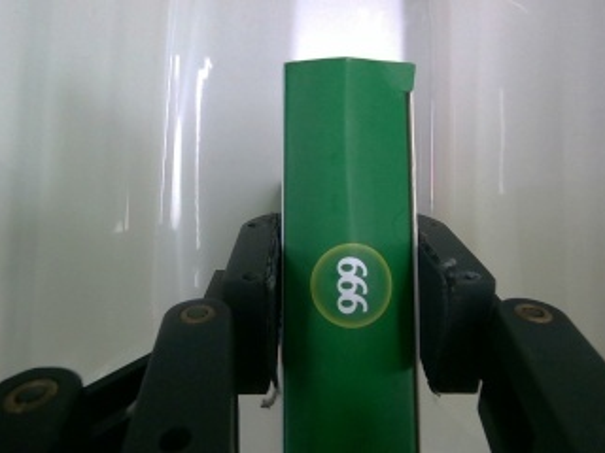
Q1. Between the spot at (x=322, y=176) and the spot at (x=454, y=87), which is at greater depth?
A1. The spot at (x=454, y=87).

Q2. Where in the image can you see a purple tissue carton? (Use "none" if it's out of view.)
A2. none

Q3. does the spot at (x=354, y=117) exceed 10 centimeters in distance from the camera
(Y/N)
A3. N.

Q4. What's the depth of the tall cardboard carton near (x=348, y=284) in this frame? (Use "none" if it's out of view.)
A4. ~8.3 centimeters.

